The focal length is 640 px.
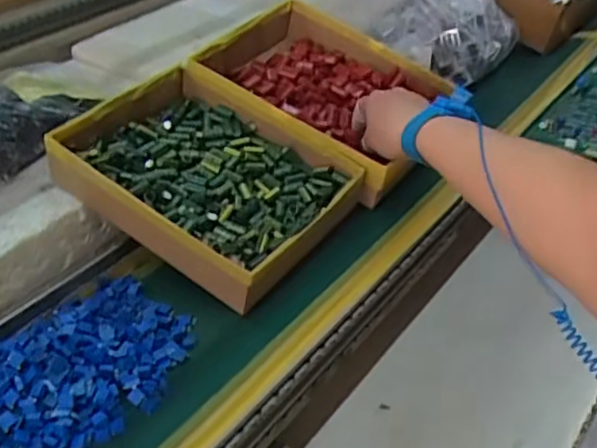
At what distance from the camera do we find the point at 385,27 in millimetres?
830

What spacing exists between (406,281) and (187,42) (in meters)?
0.439

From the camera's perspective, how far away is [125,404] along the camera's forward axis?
0.448 m

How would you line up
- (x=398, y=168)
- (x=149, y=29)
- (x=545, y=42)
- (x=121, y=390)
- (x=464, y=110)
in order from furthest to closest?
1. (x=545, y=42)
2. (x=149, y=29)
3. (x=398, y=168)
4. (x=464, y=110)
5. (x=121, y=390)

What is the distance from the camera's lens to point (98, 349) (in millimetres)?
476

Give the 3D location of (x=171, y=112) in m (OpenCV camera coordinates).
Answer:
(-0.129, -0.113, 0.646)

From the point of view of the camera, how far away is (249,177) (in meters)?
0.609

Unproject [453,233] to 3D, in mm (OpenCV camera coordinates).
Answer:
(159, 9, 650)

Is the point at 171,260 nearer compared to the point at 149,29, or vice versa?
the point at 171,260

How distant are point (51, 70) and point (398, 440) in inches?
21.19

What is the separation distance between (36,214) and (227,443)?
27.2 cm

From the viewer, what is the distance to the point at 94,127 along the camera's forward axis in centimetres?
58.8

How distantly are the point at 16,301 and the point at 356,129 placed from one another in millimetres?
365

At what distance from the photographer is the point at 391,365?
23.72 inches

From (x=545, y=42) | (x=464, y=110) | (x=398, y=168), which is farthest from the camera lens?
(x=545, y=42)

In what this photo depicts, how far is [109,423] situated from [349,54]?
508 millimetres

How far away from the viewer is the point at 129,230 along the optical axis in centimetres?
55.0

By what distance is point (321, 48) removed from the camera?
2.515ft

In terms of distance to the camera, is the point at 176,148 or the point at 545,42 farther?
the point at 545,42

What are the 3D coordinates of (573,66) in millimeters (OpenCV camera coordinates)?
(380, -218, 878)

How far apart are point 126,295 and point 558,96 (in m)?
0.617

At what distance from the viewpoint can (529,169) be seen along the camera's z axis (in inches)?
17.31

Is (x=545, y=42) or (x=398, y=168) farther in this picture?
(x=545, y=42)
